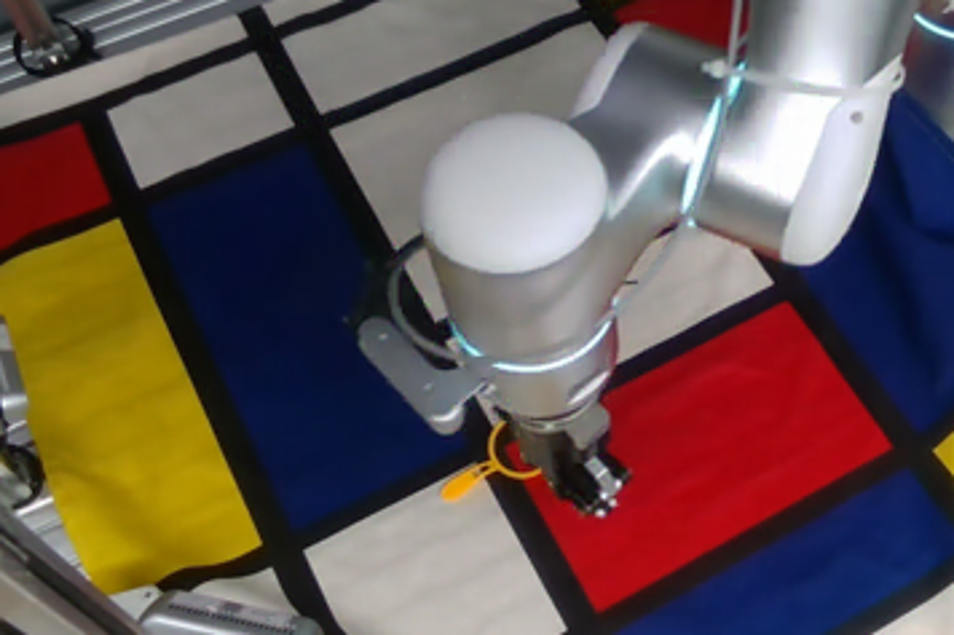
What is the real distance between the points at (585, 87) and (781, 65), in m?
0.10
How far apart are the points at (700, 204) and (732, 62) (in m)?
0.08
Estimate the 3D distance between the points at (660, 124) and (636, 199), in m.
0.04
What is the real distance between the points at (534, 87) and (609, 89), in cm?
6.3
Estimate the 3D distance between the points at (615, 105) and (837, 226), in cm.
13.7
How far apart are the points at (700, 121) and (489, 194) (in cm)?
14.1
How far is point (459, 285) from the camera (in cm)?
63.2
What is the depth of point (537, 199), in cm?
57.8
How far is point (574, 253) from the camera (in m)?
0.62
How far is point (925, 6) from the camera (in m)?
1.07
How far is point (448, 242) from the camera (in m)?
0.59
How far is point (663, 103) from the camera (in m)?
0.66
